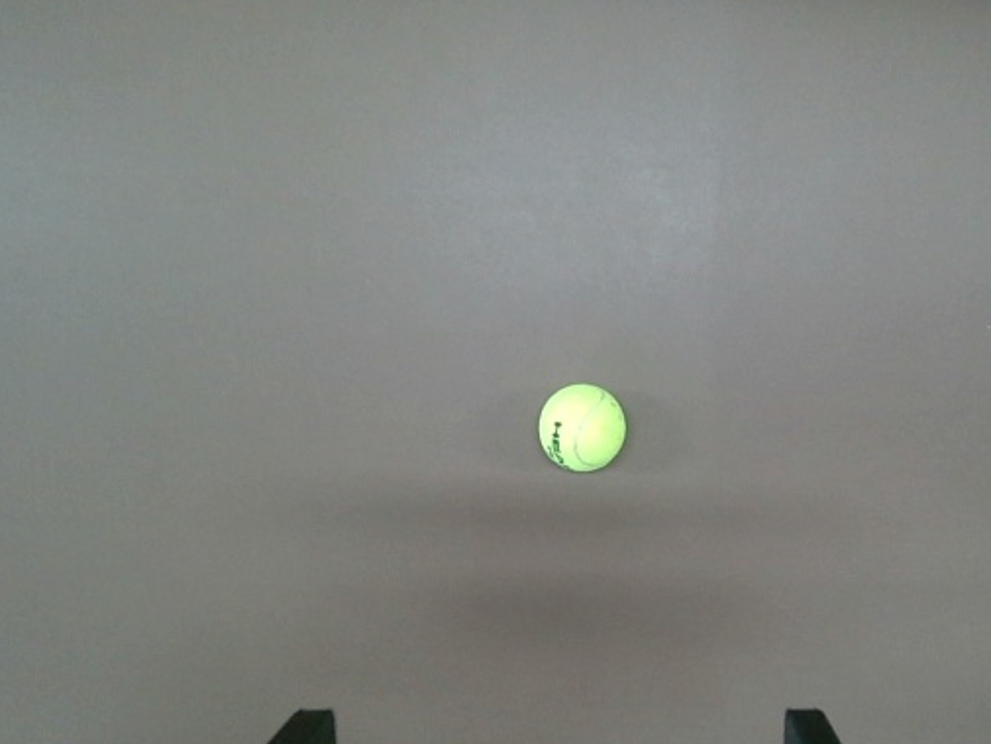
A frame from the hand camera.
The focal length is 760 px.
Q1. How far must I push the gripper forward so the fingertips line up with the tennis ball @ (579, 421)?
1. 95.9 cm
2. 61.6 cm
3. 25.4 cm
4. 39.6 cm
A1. 4

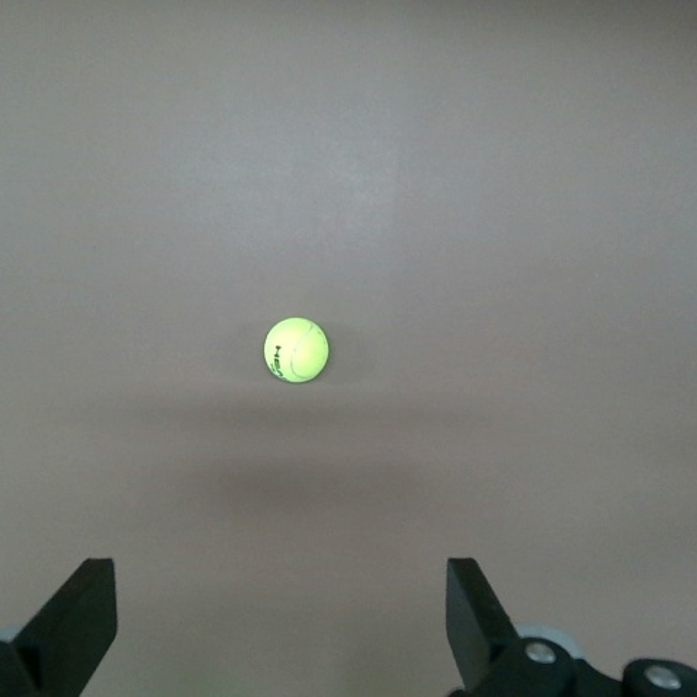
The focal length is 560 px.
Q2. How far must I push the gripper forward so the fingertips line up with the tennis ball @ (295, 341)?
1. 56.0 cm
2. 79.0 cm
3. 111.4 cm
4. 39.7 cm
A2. 4

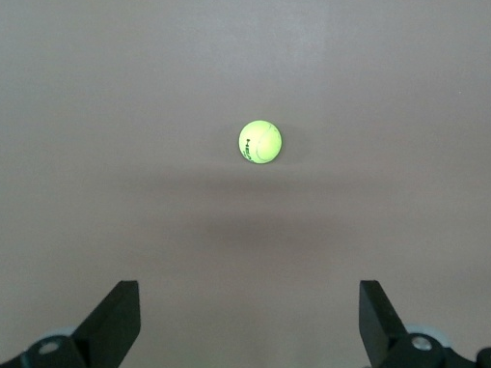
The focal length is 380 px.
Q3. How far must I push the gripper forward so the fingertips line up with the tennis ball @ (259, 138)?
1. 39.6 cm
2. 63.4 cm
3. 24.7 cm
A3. 1

